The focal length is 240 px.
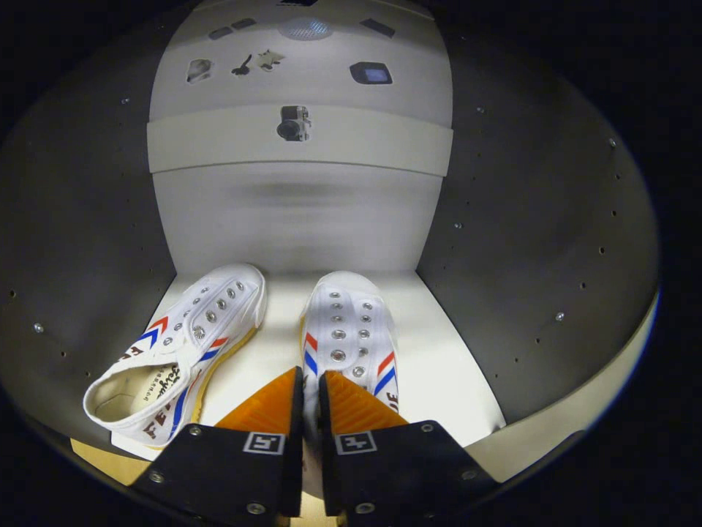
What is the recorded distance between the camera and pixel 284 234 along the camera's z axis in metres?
0.263

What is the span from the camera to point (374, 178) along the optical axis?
0.804 feet

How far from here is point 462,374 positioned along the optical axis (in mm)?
194

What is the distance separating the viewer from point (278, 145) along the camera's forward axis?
0.202m

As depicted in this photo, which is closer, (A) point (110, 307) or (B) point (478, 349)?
(A) point (110, 307)

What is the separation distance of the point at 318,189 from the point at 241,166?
8.5 centimetres

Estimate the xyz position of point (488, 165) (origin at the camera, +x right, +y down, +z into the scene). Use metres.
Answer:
(0.137, -0.107, 0.184)

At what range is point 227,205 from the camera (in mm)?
226

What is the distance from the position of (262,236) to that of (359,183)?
0.129 meters

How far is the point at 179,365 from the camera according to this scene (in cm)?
11.2

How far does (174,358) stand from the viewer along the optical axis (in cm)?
11.6

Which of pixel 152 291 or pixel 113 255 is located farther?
pixel 152 291

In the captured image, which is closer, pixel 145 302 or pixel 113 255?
pixel 113 255

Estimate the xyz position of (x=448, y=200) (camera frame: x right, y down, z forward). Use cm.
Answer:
(11.7, -8.4, 25.7)

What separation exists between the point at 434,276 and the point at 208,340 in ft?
0.858

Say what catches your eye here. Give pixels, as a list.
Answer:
- open shoe cabinet (58,241)

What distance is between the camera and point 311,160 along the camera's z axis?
8.63 inches

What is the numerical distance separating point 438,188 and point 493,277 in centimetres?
13.7
